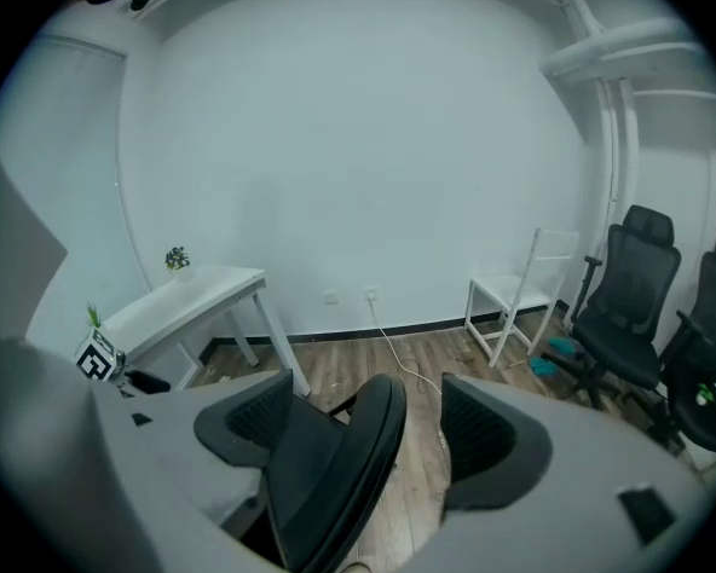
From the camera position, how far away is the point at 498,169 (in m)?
0.808

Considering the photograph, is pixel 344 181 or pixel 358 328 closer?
pixel 344 181

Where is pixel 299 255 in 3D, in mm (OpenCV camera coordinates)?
(-350, -183, 1055)

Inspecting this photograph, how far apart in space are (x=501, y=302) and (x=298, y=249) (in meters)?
1.193

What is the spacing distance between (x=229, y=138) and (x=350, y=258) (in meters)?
0.998

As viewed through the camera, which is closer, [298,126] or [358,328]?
[298,126]

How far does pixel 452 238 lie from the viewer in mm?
1011

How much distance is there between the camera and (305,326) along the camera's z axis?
1290 millimetres

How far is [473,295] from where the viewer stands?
1.190m

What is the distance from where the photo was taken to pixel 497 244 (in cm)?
102.1

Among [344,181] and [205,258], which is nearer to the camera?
[344,181]

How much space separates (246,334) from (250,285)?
973 millimetres

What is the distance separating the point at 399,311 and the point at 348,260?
504 millimetres

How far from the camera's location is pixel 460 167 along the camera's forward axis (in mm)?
823

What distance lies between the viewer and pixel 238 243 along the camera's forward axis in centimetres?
100.9

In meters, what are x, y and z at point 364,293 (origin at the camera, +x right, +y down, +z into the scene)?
(0.043, 0.044, 1.173)

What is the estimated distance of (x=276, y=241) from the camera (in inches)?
39.84
